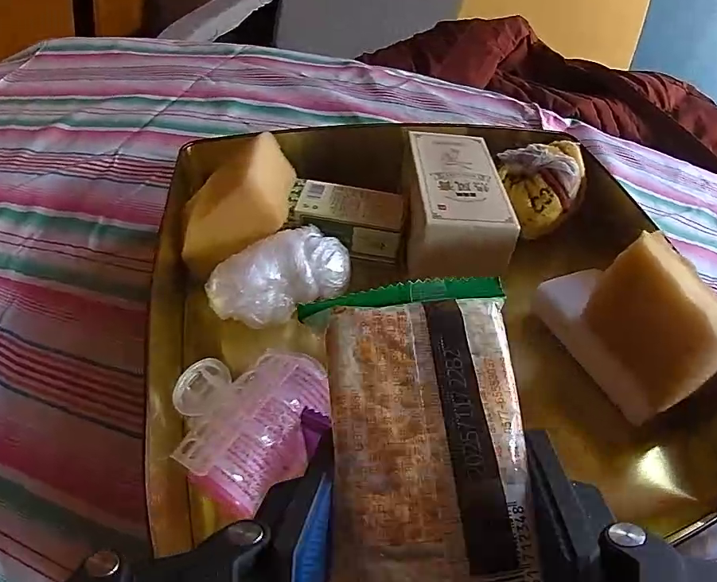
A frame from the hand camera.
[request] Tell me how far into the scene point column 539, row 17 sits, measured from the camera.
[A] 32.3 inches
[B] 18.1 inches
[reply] [A] 32.3 inches
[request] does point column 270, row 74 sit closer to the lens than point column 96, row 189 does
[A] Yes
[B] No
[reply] [B] No
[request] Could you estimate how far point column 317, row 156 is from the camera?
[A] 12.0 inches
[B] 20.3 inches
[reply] [A] 12.0 inches
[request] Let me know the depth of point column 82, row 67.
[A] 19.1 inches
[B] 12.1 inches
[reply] [A] 19.1 inches
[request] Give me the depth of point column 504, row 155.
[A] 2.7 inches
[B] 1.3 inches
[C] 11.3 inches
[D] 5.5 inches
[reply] [C] 11.3 inches
